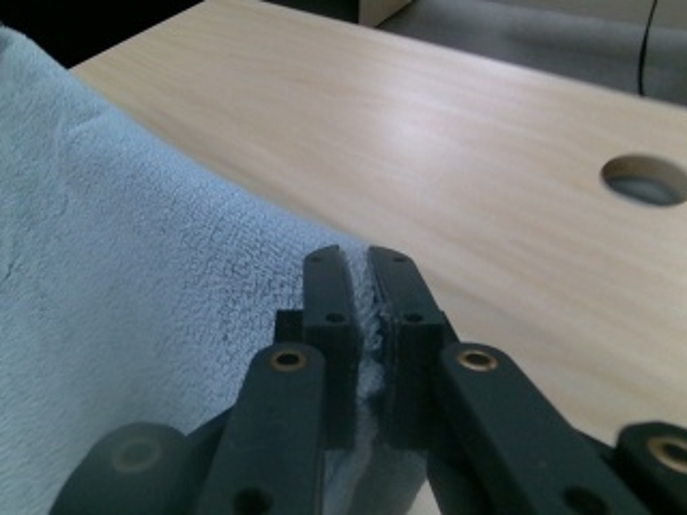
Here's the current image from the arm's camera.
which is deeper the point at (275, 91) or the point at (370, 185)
point at (275, 91)

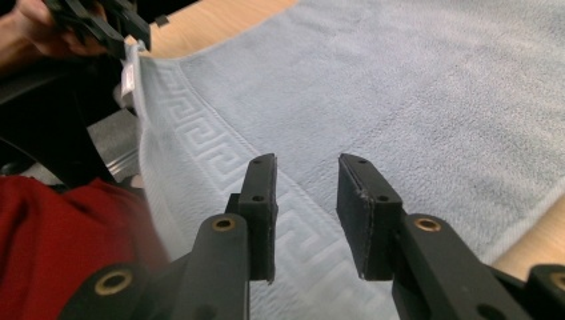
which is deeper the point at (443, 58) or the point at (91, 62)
point at (91, 62)

